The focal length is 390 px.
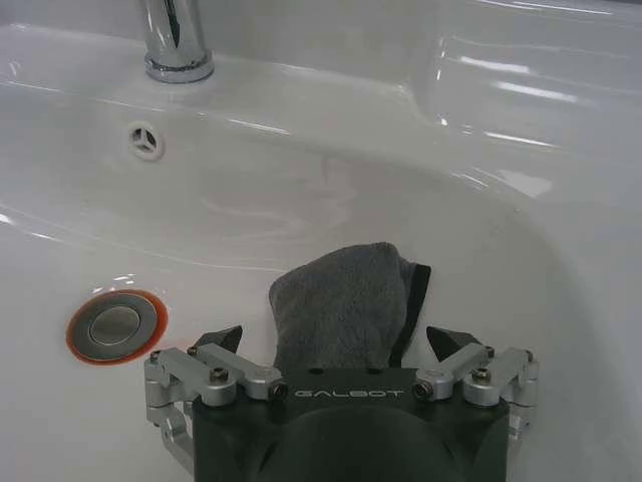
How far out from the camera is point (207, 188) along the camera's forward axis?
0.289m

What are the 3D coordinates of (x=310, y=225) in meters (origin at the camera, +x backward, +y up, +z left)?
(-0.280, 0.013, 0.004)

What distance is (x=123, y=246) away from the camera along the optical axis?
319 mm

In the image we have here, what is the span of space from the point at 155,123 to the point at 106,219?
3.85 inches

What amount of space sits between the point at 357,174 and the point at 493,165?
0.085 meters

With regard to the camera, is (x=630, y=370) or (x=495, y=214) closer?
(x=630, y=370)

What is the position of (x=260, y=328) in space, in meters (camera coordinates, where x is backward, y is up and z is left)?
(-0.287, -0.063, 0.041)

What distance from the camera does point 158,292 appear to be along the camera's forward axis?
0.997 ft

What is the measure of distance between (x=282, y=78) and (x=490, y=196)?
184 millimetres

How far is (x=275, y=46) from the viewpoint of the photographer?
0.313 m

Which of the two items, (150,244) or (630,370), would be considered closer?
(630,370)

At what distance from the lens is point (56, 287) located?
0.304 metres

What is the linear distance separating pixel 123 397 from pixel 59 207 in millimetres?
164

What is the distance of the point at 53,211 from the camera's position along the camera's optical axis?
0.315m

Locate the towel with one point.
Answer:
(346, 306)

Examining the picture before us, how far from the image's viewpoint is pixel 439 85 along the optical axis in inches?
11.09

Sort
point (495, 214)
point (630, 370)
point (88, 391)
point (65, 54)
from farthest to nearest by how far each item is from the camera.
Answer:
point (65, 54) → point (88, 391) → point (495, 214) → point (630, 370)

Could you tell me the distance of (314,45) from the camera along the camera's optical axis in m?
0.307
